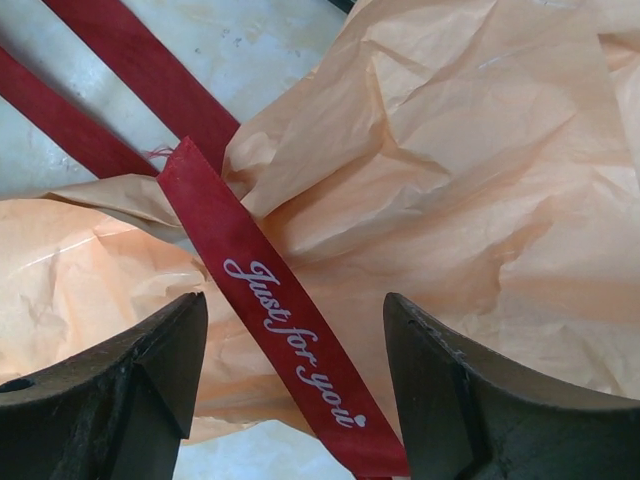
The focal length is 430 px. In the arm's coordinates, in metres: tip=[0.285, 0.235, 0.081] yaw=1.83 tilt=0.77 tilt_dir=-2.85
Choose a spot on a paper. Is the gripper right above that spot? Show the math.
Paper: at (448, 174)
Spot straight below the gripper: (291, 302)
Offset right in the picture ≈ 0.049 m
Offset up in the picture ≈ 0.043 m
Picture right, in the arm's axes = (cos(yaw), sin(yaw)) = (cos(1.83), sin(1.83)) = (-0.256, 0.967)
Picture up, in the arm's axes = (-sin(yaw), cos(yaw)) = (-0.967, -0.256)
Move = offset right × picture right + offset up × picture up = 0.049 × (-0.256, 0.967) + 0.043 × (-0.967, -0.256) = (-0.054, 0.036) m
New position = tip + move = (0.285, 0.235) + (-0.054, 0.036) = (0.231, 0.271) m
Length of the move = √((-0.054)² + 0.036²) = 0.065 m
Lined up (within 0.02 m)? 0.065 ≥ 0.02, so no
